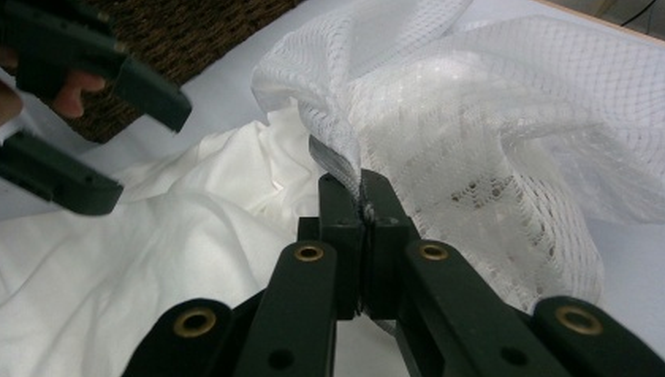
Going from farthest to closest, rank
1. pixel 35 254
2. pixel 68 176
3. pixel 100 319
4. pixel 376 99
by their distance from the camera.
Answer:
pixel 35 254 → pixel 100 319 → pixel 376 99 → pixel 68 176

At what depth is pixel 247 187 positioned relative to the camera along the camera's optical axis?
0.235m

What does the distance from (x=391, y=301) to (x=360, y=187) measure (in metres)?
0.034

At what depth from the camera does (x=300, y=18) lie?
357 millimetres

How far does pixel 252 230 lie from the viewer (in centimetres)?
21.7

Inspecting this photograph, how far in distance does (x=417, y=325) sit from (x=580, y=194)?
6.47 inches

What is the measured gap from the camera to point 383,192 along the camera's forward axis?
0.317ft

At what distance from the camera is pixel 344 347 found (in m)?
0.190

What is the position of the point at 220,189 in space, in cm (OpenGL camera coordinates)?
(-7.6, -0.1, -23.4)

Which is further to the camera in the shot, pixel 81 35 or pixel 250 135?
pixel 250 135

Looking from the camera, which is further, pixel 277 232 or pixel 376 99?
pixel 277 232

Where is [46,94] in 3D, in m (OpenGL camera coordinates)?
(-0.142, 0.047, -0.168)

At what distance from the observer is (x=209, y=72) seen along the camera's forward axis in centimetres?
32.6

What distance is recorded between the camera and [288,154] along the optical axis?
0.763 feet

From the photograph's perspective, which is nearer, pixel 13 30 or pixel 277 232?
pixel 13 30

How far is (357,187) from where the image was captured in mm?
102

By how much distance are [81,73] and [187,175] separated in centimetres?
9.3

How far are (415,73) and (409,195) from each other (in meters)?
0.068

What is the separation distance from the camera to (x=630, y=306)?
0.626 feet

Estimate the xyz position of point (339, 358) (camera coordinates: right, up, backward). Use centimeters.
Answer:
(0.4, -9.3, -18.7)

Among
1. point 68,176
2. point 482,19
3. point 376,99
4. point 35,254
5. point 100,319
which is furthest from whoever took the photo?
point 482,19

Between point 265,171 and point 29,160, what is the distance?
0.123 m

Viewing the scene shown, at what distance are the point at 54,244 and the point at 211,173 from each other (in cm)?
13.1
